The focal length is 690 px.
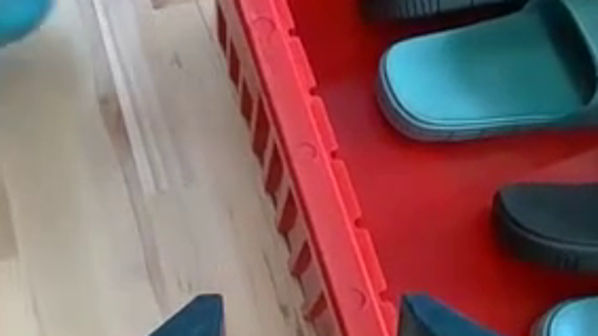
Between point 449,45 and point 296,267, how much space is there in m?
0.20

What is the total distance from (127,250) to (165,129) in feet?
0.33

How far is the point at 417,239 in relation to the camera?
491mm

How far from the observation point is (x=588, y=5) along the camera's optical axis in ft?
1.69

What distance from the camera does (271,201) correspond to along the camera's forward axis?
0.51 m

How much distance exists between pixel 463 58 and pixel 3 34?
0.33 metres

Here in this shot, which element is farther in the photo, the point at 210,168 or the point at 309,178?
the point at 210,168

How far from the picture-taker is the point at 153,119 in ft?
1.74

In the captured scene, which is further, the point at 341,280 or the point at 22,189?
the point at 22,189

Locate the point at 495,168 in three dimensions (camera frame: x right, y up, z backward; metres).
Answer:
(0.144, -0.001, -0.519)

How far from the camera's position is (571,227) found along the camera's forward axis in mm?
446

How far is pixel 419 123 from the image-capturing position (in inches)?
19.63

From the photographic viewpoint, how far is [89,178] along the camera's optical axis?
0.51m

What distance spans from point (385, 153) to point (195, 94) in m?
0.15

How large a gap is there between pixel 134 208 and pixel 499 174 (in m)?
0.27

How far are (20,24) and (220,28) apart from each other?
0.481 ft

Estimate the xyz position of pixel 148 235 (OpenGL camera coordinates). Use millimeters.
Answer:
(-109, -49, -490)

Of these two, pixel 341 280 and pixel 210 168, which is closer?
pixel 341 280

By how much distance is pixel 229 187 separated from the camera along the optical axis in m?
0.51

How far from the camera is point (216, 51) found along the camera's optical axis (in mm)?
558

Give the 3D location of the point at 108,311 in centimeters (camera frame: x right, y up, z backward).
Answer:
(-13.3, -10.0, -46.5)
